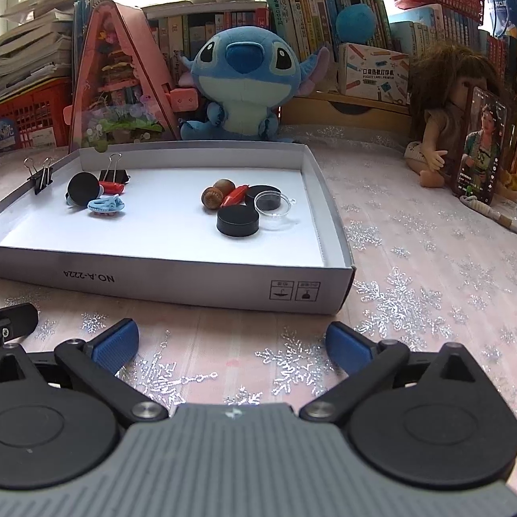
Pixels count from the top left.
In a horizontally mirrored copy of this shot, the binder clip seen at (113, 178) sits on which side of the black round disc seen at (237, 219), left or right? right
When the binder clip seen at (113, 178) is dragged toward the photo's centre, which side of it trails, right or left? left
